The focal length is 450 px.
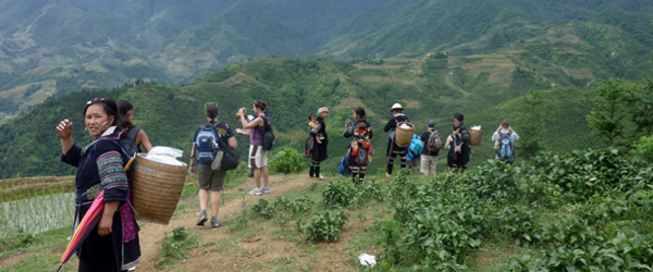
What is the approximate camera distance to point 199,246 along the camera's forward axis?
5.06 meters

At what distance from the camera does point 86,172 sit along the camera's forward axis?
9.66 feet

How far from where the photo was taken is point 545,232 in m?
3.81

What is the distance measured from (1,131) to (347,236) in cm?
6329

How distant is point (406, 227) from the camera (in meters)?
4.44

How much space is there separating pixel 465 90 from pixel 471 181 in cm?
7349

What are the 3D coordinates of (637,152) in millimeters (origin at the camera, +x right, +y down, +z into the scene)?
(4296, 233, 6176)

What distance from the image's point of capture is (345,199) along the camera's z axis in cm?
613

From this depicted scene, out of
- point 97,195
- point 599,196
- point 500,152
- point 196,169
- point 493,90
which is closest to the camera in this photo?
point 97,195

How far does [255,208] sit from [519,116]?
25619 mm

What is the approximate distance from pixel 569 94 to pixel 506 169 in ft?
123

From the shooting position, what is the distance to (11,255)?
6223mm

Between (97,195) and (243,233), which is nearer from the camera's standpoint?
(97,195)

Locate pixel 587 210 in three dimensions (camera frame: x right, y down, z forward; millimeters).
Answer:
(2339, 669, 4008)

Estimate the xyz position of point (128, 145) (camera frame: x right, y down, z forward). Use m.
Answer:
(-1.38, 0.06, 3.12)

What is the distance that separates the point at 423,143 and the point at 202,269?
5.66m

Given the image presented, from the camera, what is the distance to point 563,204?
4.87 m

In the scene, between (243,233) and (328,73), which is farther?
(328,73)

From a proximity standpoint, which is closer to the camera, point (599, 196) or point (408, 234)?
point (408, 234)

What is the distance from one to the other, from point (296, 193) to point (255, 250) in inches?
136

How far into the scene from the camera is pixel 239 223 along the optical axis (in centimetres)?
568

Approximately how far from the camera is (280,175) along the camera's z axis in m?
11.5

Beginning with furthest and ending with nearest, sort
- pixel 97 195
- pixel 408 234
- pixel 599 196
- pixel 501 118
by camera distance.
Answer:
pixel 501 118, pixel 599 196, pixel 408 234, pixel 97 195
